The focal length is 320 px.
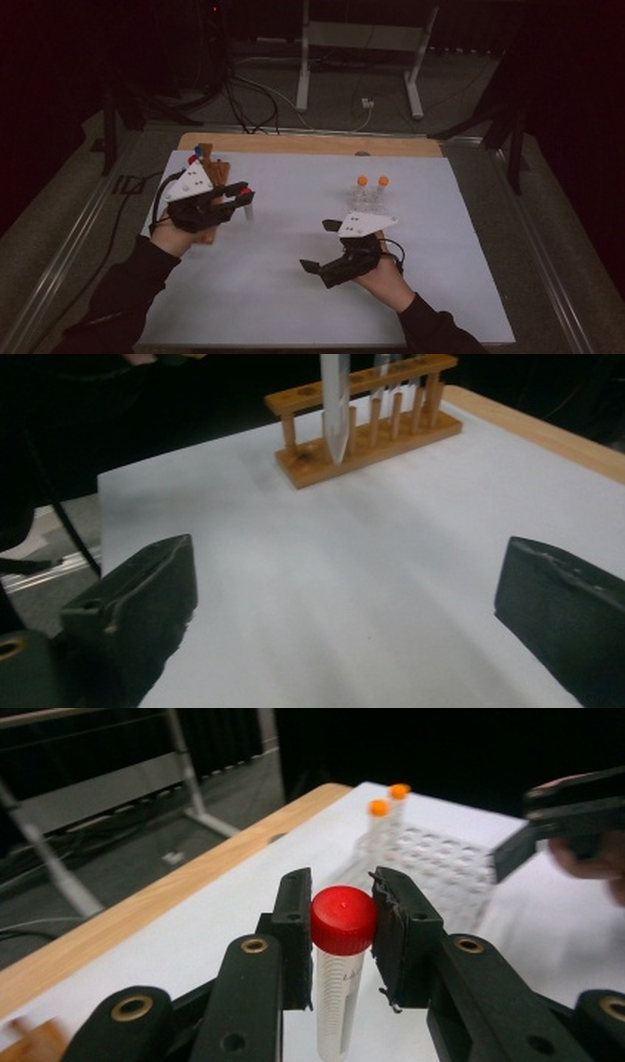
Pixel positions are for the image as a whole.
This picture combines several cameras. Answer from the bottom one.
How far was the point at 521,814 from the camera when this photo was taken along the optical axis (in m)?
0.917

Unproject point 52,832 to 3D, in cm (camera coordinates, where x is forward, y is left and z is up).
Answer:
(165.2, 135.1, 27.2)

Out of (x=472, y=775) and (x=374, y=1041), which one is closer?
(x=374, y=1041)

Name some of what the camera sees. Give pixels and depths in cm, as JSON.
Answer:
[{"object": "red cap", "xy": [342, 919], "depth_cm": 8.9}]

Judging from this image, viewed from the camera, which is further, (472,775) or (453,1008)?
(472,775)

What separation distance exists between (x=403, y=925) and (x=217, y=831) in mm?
1725

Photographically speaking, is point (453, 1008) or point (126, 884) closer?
point (453, 1008)

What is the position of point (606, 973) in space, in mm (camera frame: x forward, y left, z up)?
(311, -289, -86)

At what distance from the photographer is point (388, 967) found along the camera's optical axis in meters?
0.084

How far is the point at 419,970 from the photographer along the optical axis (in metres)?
0.076

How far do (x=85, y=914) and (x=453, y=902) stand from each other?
1378 millimetres

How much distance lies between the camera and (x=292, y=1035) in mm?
277

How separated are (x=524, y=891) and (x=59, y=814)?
166.7 cm

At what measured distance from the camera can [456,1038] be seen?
0.066 meters

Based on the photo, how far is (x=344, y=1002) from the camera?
4.69 inches

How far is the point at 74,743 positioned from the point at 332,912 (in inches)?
77.69

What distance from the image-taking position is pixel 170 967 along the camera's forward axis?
0.338 m

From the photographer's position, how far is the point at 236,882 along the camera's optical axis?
441mm
